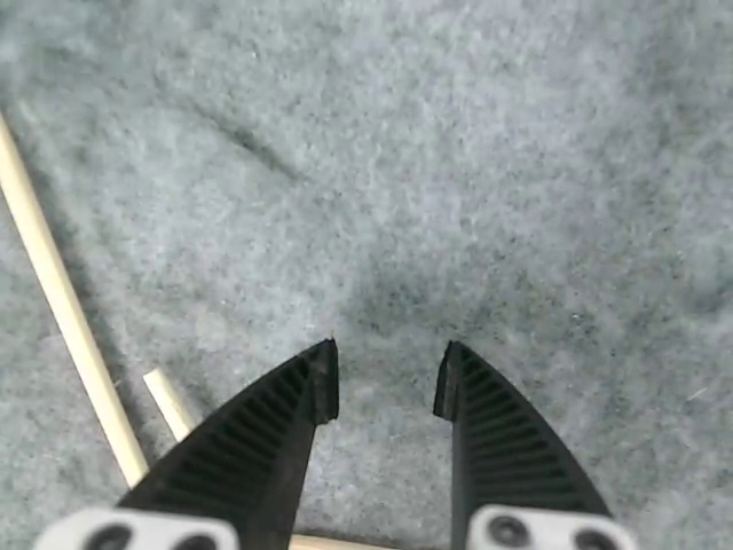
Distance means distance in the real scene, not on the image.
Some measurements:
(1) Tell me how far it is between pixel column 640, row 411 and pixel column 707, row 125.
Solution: 7.4 centimetres
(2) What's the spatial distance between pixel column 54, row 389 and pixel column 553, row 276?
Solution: 13.1 centimetres
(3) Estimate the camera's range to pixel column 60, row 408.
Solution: 13.5 centimetres
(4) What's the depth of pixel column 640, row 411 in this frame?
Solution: 13.9 centimetres
